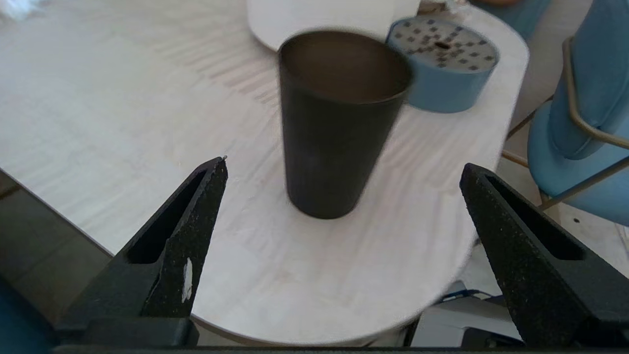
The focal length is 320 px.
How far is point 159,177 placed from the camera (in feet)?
0.824

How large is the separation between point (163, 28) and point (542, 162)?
0.940 metres

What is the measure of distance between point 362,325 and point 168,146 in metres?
0.210

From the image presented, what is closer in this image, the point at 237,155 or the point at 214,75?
the point at 237,155

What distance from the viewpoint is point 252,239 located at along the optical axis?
223 mm

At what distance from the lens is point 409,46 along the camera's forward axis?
33.4cm

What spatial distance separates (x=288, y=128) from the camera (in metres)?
0.187

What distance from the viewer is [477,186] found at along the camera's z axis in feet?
0.366

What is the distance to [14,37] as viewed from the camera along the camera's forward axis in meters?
0.360

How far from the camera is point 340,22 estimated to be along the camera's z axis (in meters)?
0.327

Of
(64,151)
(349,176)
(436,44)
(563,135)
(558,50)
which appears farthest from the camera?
(558,50)

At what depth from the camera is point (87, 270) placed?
0.936 meters

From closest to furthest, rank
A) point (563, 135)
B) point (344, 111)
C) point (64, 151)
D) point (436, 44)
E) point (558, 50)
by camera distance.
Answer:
point (344, 111), point (64, 151), point (436, 44), point (563, 135), point (558, 50)

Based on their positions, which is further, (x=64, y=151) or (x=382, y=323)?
(x=64, y=151)

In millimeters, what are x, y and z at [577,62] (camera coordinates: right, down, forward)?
(654, -296, 802)

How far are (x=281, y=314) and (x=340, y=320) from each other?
3.5 cm

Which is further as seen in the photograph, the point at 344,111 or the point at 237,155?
the point at 237,155

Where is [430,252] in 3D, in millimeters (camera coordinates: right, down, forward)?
(82, 52, 231)

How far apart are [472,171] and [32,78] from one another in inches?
15.94

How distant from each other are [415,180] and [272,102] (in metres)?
0.166

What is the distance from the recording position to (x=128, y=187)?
9.49 inches

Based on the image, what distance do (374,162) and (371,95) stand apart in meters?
0.042

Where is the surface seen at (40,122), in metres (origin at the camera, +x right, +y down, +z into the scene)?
(-0.240, -0.051, 0.277)
